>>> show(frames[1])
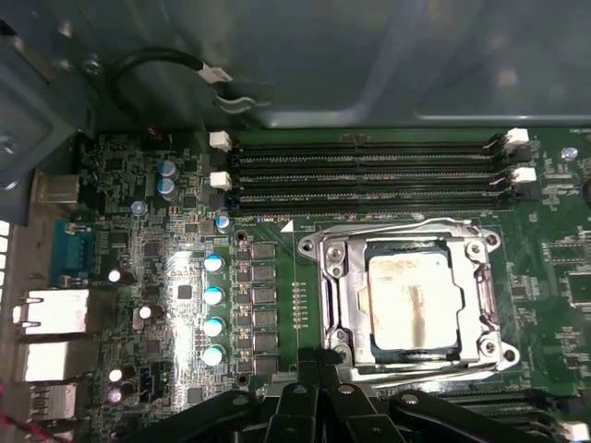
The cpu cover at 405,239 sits 18 cm from the camera.
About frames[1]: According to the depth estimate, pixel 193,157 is 19 cm from the camera.
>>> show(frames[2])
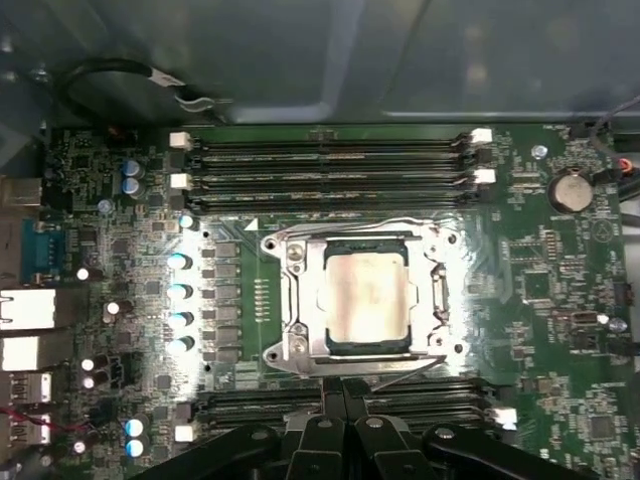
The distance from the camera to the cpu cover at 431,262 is 20 cm.
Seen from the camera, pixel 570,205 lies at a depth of 21 cm.
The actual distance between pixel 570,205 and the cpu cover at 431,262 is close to 8 cm.
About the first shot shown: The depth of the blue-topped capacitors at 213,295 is 16 cm.
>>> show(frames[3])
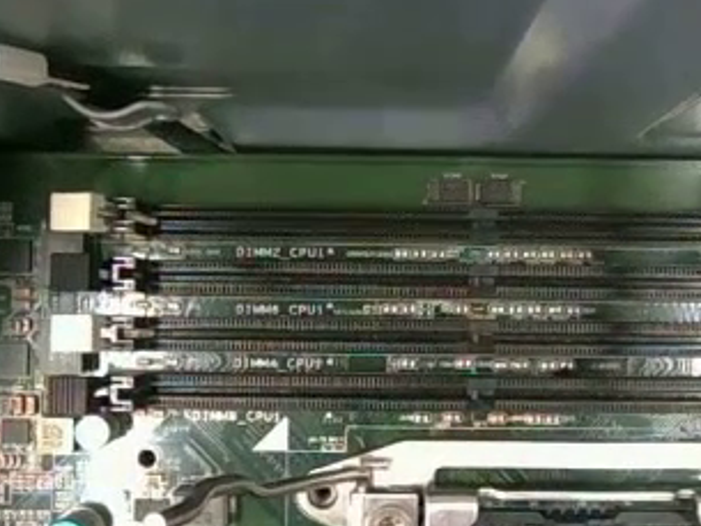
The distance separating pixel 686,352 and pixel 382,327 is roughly 6 cm.
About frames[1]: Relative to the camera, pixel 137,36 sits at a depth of 13 cm.
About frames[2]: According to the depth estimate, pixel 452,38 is 14 cm from the camera.
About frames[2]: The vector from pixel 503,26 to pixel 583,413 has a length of 19 cm.
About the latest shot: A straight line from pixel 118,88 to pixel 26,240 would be 4 cm long.
